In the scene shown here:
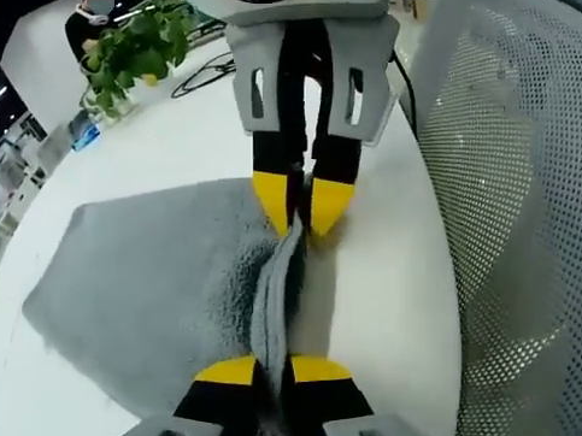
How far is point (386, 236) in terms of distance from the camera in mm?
152

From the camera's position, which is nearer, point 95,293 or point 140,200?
point 95,293

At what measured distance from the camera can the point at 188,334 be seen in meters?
0.124

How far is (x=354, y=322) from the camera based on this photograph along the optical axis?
0.407 feet

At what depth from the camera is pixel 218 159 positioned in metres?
0.261

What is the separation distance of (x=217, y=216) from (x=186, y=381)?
11.2cm

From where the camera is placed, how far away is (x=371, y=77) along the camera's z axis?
9.8 cm

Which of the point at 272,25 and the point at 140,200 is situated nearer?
the point at 272,25

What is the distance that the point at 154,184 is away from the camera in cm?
27.3

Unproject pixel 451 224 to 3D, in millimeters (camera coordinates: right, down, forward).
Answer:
(107, 2, 147)

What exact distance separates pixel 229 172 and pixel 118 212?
127 mm

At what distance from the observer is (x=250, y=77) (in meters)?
0.118

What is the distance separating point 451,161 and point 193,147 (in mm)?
285

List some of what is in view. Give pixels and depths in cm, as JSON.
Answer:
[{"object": "grey towel", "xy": [147, 284], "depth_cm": 16.0}, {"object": "white table", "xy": [388, 296], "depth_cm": 12.8}]

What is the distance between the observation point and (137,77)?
0.498 meters

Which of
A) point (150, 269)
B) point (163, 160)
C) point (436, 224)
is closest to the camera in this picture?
point (436, 224)

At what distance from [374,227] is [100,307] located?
219mm

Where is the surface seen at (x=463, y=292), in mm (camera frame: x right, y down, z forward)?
(99, 40, 118)
